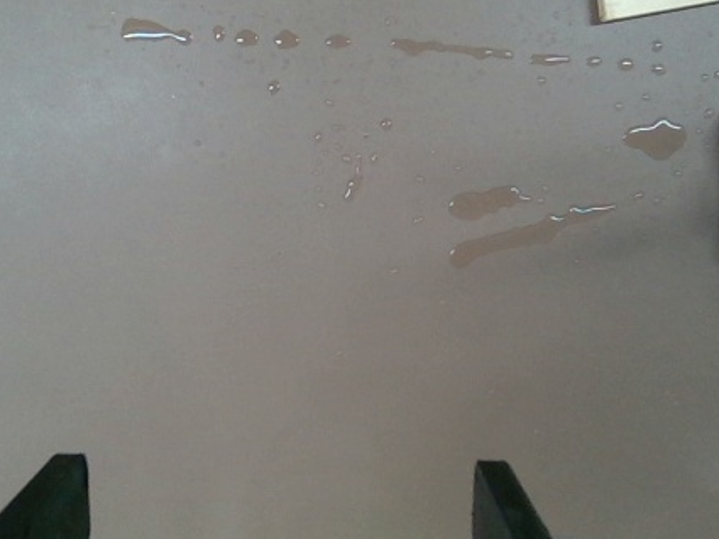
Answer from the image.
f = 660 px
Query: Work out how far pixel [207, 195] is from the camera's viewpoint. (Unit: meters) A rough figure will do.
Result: Around 0.62 m
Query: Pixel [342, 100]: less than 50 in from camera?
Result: Yes
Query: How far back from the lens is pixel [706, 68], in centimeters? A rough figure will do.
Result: Around 61 cm
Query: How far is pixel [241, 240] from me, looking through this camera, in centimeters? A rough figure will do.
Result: Around 63 cm
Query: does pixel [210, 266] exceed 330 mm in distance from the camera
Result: Yes
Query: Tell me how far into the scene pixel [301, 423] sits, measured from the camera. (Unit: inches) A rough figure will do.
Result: Around 27 in
